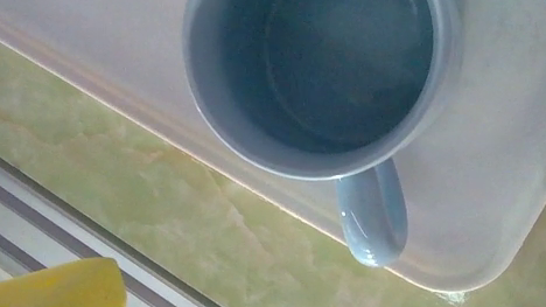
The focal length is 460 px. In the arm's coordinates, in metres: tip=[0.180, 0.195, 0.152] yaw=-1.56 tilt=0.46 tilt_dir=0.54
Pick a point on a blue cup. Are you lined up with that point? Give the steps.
Blue cup: at (320, 37)
Spot straight below the gripper: (413, 158)
Error right in the picture ≈ -0.043 m
Error up in the picture ≈ 0.061 m
Picture right, in the arm's axes = (cos(yaw), sin(yaw)) = (cos(-1.56), sin(-1.56)) = (0.011, -1.000)
Picture up, in the arm's axes = (-sin(yaw), cos(yaw)) = (1.000, 0.011)
Move = error right * picture right + error up * picture up = -0.043 * (0.011, -1.000) + 0.061 * (1.000, 0.011) = (0.061, 0.044) m
Target = tip + move = (0.180, 0.195) + (0.061, 0.044) = (0.241, 0.239) m
Distance to move = sqrt(0.061^2 + 0.044^2) = 0.075 m
Lined up (within 0.02 m)? 0.075 >= 0.02, so no
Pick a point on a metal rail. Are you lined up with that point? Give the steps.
Metal rail: at (33, 214)
Spot straight below the gripper: (413, 158)
Error right in the picture ≈ -0.239 m
Error up in the picture ≈ -0.039 m
Picture right, in the arm's axes = (cos(yaw), sin(yaw)) = (cos(-1.56), sin(-1.56)) = (0.011, -1.000)
Picture up, in the arm's axes = (-sin(yaw), cos(yaw)) = (1.000, 0.011)
Move = error right * picture right + error up * picture up = -0.239 * (0.011, -1.000) + (-0.039) * (1.000, 0.011) = (-0.042, 0.239) m
Target = tip + move = (0.180, 0.195) + (-0.042, 0.239) = (0.138, 0.434) m
Distance to move = sqrt((-0.042)^2 + 0.239^2) = 0.243 m
Lined up (within 0.02 m)? 0.243 >= 0.02, so no
